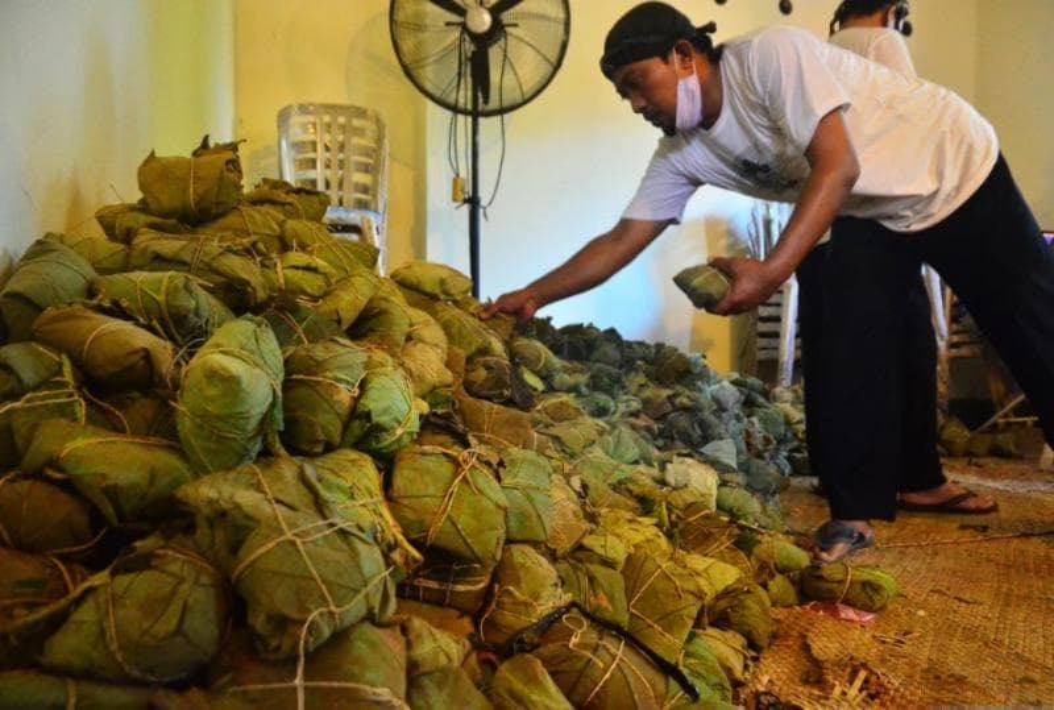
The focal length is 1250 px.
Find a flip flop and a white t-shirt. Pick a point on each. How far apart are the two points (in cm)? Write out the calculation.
Flip flop: at (949, 506), depth ≈ 274.7 cm
White t-shirt: at (784, 123), depth ≈ 228.7 cm
Gap in the image plane ≈ 88.2 cm
Depth gap = 274.7 - 228.7 = 46.0 cm
Distance = √(gap in the image plane² + depth gap²) = √(88.2² + 46.0²) = 99.5 cm
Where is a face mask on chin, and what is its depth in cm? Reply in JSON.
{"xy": [689, 102], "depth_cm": 239.2}
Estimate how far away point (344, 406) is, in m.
1.72
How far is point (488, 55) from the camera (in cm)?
362.6
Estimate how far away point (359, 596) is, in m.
1.51
